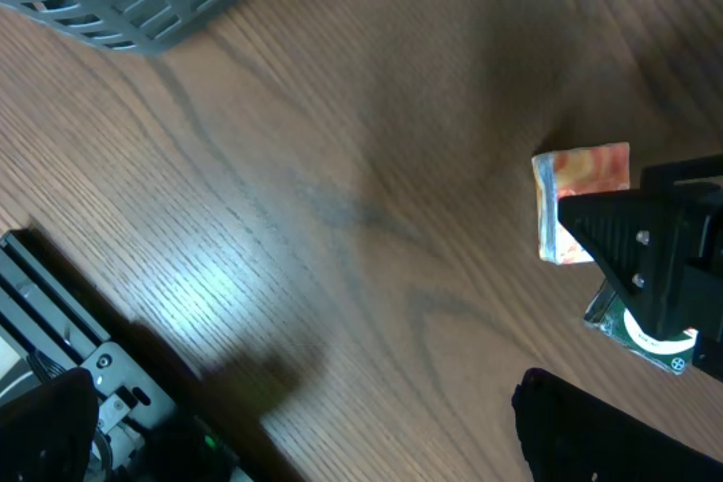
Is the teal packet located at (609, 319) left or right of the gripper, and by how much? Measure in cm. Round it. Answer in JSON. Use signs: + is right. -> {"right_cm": 21}
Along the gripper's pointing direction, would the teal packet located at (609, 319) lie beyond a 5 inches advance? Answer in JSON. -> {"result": true}
